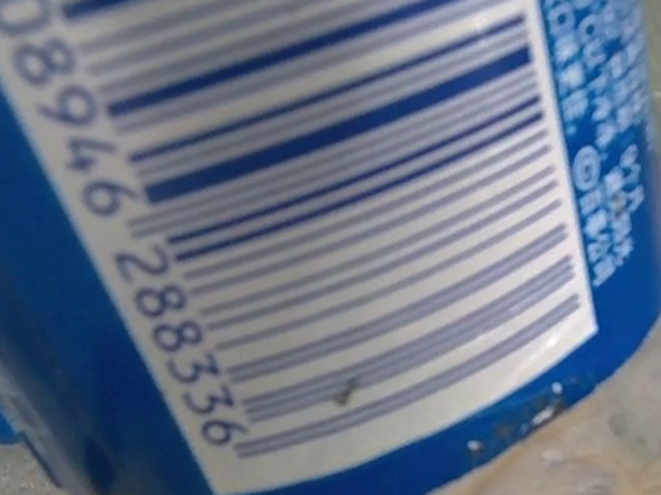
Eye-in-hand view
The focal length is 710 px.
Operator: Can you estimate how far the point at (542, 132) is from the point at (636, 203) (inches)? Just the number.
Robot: 0.5
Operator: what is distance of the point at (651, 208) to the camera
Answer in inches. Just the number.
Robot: 2.4
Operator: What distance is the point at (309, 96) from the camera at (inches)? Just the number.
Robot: 1.8
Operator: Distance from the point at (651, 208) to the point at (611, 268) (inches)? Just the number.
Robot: 0.3
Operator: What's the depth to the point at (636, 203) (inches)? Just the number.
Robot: 2.3
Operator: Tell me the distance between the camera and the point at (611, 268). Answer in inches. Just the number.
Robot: 2.3
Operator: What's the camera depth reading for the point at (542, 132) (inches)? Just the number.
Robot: 2.0
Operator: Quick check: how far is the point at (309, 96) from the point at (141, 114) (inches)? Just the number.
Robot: 0.4
